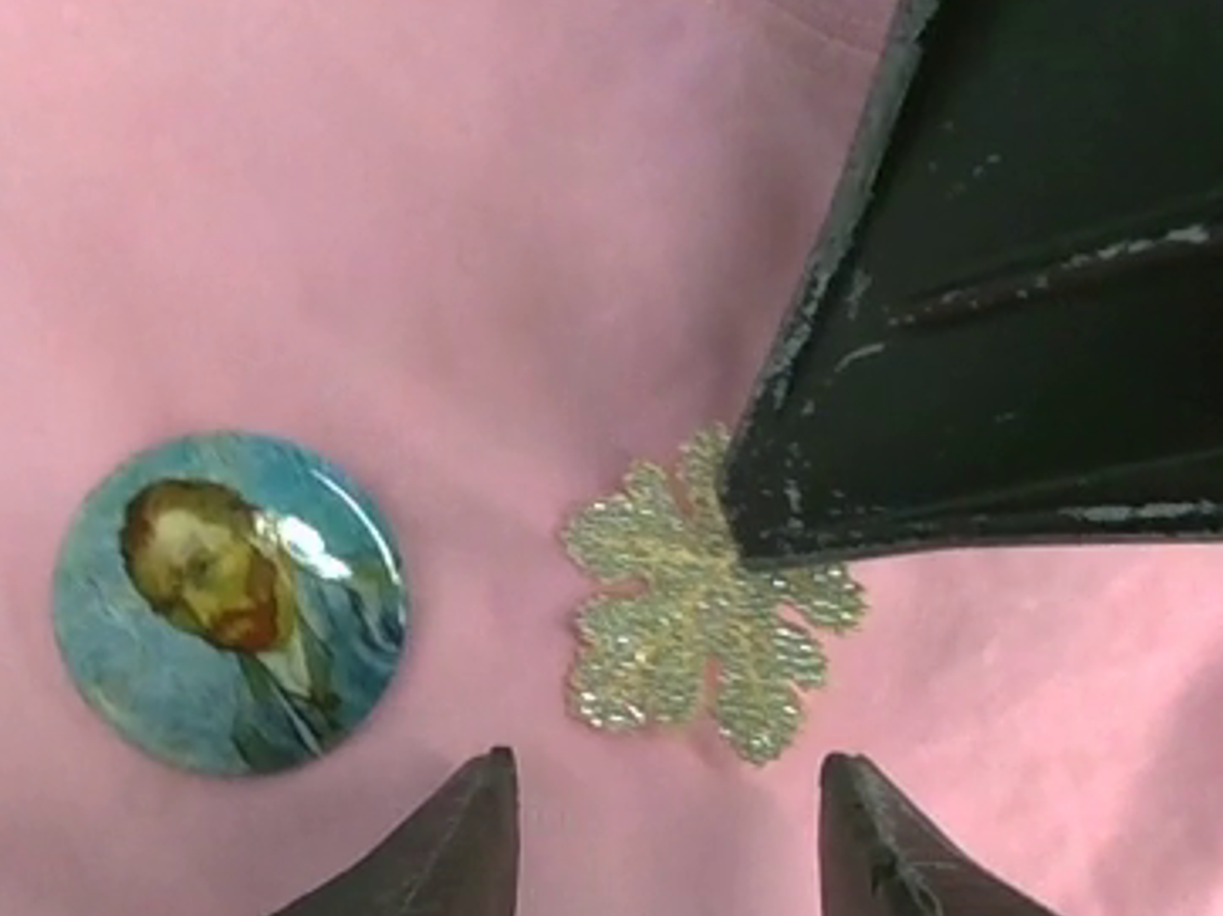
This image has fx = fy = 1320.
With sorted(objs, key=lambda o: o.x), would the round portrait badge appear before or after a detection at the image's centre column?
before
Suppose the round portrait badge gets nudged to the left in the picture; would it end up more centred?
no
